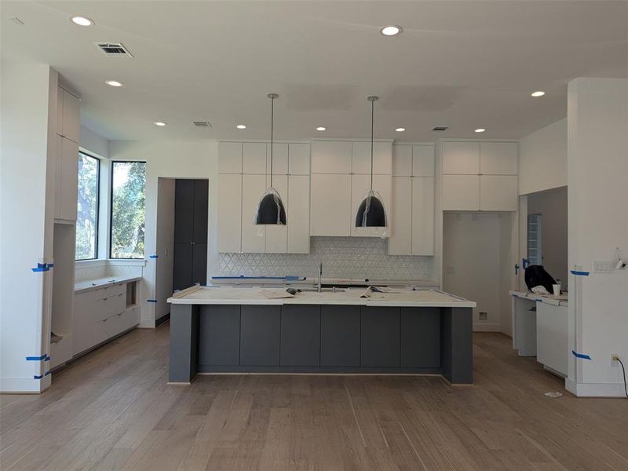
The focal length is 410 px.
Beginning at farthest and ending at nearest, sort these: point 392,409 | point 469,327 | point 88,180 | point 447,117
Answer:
point 88,180, point 447,117, point 469,327, point 392,409

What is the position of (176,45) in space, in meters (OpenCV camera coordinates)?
(-1.14, -1.57, 3.38)

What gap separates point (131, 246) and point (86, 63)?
3569mm

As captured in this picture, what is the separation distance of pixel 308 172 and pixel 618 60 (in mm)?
4074

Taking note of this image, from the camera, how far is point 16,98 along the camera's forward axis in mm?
3898

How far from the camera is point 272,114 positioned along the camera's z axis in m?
5.14

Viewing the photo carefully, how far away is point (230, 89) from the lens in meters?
4.33

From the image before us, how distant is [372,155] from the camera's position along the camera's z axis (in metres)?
6.27

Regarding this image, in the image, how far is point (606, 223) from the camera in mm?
3975

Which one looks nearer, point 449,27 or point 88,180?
point 449,27

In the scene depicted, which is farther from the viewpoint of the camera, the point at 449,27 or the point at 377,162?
the point at 377,162

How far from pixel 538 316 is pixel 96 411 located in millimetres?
4627

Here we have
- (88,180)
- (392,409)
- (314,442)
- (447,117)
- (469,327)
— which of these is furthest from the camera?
(88,180)

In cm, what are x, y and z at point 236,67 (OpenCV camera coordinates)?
(-72, -156, 380)

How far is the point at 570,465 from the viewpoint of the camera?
262cm

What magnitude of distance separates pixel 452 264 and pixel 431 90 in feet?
11.1

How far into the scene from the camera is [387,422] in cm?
323

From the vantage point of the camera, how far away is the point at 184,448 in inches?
109

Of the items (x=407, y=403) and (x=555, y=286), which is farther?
(x=555, y=286)

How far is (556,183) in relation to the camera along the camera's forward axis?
5336mm

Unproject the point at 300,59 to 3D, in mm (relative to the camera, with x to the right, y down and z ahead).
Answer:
(-121, -1557, 3609)

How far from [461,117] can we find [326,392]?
374 cm

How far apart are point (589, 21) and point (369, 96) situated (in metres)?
2.06
